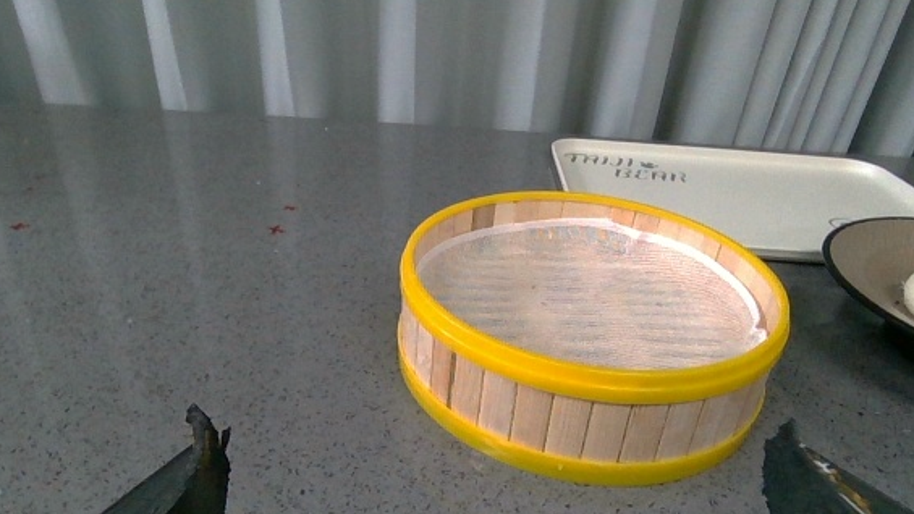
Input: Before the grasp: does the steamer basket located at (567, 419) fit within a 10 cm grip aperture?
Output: no
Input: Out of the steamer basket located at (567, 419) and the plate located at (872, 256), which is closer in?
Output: steamer basket
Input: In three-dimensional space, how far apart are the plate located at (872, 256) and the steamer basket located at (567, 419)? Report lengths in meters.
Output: 0.328
